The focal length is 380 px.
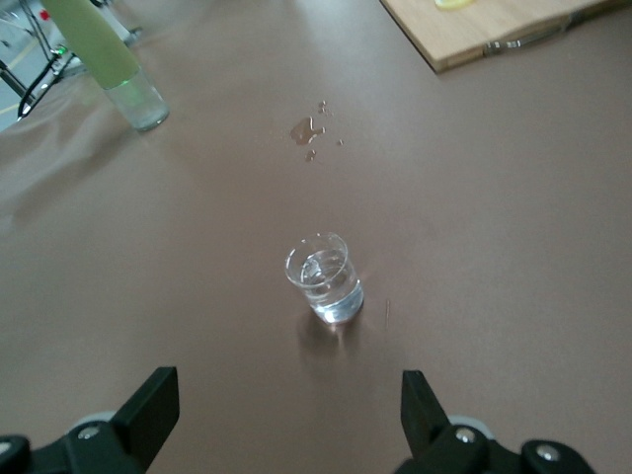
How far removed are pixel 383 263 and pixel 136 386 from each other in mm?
239

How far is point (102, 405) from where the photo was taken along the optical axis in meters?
0.33

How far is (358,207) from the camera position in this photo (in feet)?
1.25

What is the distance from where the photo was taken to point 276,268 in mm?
365

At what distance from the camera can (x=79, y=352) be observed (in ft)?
1.24

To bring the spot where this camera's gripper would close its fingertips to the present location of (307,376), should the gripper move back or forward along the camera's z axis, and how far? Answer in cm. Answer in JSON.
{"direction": "forward", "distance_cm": 12.3}

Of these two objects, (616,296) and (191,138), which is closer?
(616,296)

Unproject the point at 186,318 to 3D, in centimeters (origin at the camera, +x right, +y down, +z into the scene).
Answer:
(-12.5, 7.6, 36.1)

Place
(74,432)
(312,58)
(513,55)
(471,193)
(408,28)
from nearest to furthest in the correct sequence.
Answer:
(74,432) → (471,193) → (513,55) → (408,28) → (312,58)

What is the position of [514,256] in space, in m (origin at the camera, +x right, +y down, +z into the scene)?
(0.153, 0.014, 0.295)

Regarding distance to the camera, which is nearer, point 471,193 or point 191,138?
point 471,193

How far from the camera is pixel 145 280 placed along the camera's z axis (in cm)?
41.2

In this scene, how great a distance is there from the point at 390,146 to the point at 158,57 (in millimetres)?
730

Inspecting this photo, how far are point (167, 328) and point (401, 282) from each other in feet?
0.73

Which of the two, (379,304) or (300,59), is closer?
(379,304)

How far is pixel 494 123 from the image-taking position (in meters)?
0.40

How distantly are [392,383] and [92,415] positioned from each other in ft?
0.85

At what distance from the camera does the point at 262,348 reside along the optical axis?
315 mm

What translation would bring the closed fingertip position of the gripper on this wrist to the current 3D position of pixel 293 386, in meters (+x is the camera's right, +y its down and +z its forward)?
(-0.008, 0.051, 0.121)

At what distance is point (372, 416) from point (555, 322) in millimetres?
138

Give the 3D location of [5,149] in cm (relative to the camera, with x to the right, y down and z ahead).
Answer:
(-68.0, -19.3, 82.3)

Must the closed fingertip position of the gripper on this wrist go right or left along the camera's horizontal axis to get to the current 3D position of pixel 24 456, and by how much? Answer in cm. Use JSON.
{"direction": "left", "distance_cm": 6.6}

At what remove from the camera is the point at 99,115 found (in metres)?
0.77

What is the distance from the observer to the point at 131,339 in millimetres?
365

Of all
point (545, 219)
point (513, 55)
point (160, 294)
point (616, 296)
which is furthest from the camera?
point (513, 55)

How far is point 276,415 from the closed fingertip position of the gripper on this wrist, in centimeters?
13.3

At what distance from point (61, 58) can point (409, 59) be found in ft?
3.15
